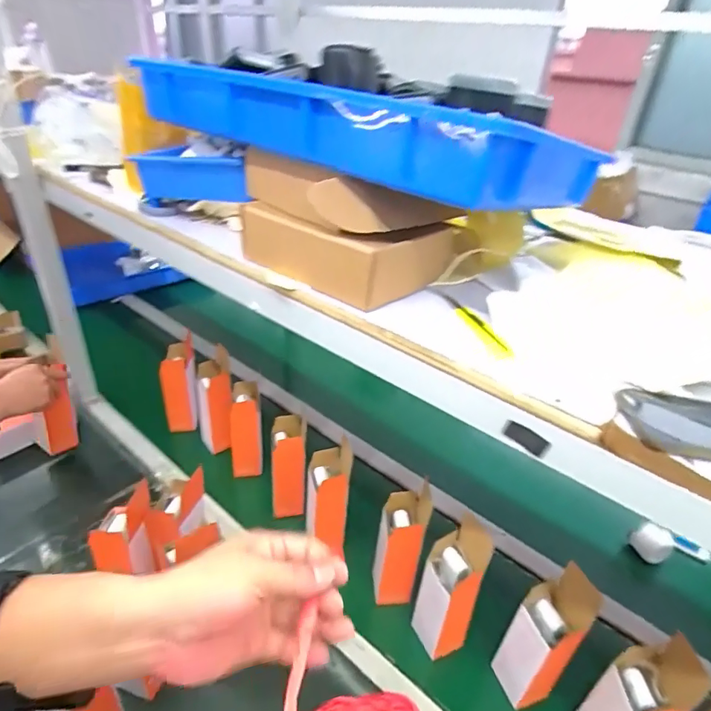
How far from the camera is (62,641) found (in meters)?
0.29

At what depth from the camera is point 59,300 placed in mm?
1077

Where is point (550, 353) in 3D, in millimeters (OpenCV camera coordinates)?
(207, -2, 500)

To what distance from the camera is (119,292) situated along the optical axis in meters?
1.74

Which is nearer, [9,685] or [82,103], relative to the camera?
[9,685]

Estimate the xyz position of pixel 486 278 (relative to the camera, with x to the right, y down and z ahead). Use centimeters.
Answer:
(17.3, -10.2, 62.3)

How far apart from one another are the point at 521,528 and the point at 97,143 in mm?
1225

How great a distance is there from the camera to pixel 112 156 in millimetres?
1050

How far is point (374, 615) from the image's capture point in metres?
0.88

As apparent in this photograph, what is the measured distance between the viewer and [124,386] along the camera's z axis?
179.5 centimetres

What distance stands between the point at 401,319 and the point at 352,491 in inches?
23.81

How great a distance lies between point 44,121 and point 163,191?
45.3 centimetres

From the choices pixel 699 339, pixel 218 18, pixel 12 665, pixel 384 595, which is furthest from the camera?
pixel 218 18

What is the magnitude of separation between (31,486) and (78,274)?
979mm

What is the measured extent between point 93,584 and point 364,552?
0.71 meters

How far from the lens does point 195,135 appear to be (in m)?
0.68

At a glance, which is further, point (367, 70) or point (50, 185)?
point (50, 185)

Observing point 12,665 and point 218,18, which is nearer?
point 12,665

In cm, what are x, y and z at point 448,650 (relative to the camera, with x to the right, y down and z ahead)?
(14.3, 45.7, 73.2)

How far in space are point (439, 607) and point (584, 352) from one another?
42.3 centimetres

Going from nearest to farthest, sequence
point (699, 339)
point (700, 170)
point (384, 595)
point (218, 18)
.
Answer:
point (699, 339), point (384, 595), point (218, 18), point (700, 170)

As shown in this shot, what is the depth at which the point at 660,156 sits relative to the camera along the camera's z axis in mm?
2185

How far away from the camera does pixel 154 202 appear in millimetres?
744
